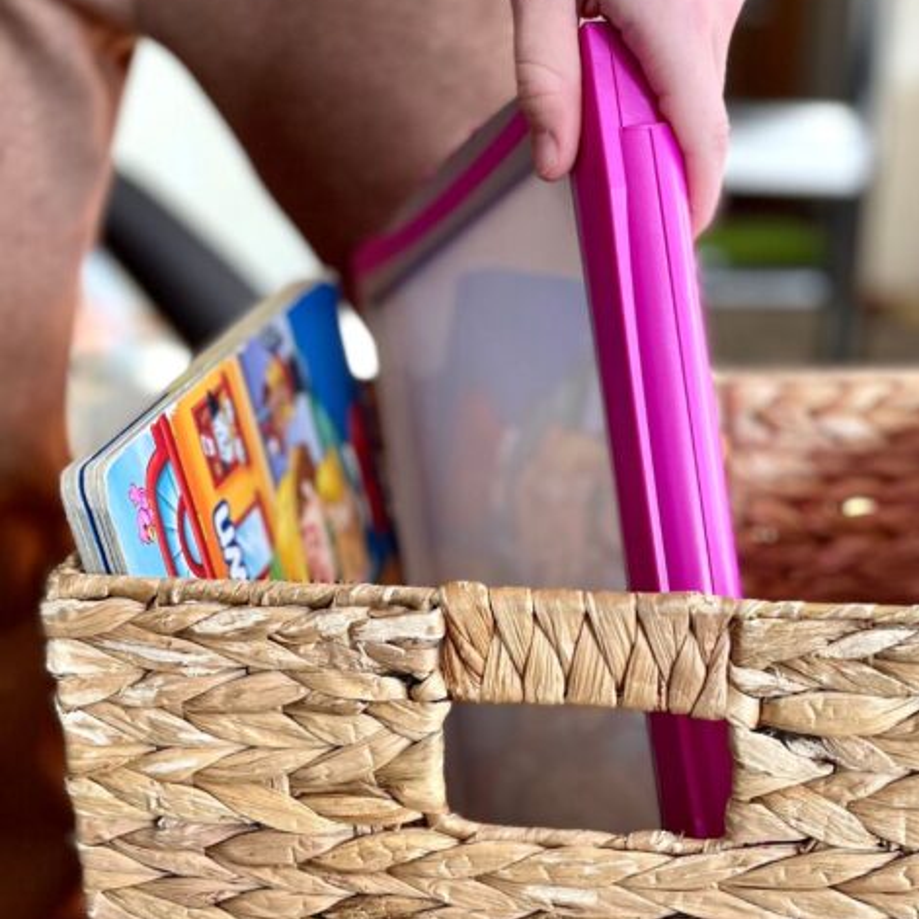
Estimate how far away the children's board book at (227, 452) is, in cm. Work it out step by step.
Edges: (62, 498), (385, 498)
Actual size ≈ 11.5 cm
Size in the image = 385 − 62 = 323 px
Focal length ≈ 1580 px
Depth = focal length × actual size / size in the image = 1580 × 11.5 / 323 = 56.3 cm
